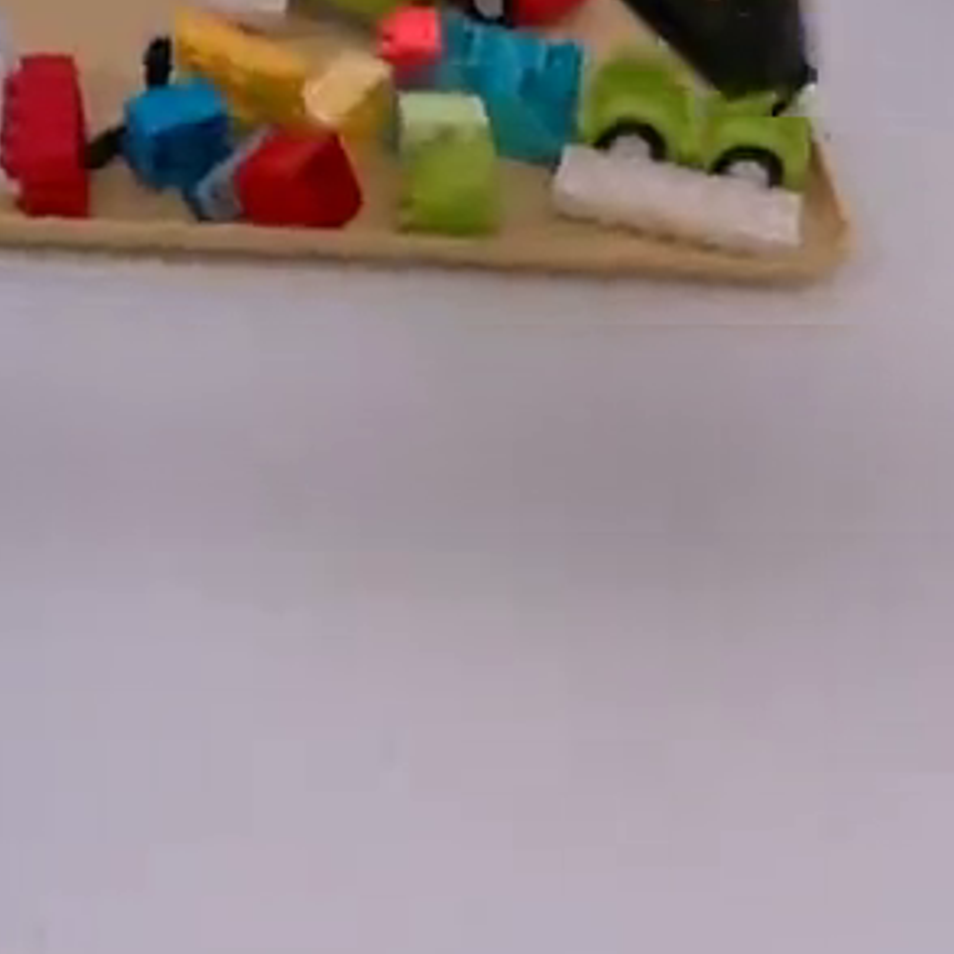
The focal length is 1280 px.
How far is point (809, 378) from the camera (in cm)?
45.7
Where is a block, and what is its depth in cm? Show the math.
Location: (653, 199)
Opposite edges: (557, 177), (801, 230)
Span in pixels = √((801 - 557)² + (230 - 177)²) = 250 px
Actual span ≈ 9.6 cm
Distance from the camera = focal length × actual span / span in pixels = 1280 × 9.6 / 250 = 49.2 cm
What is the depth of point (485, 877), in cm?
31.3
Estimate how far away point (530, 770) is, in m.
0.335
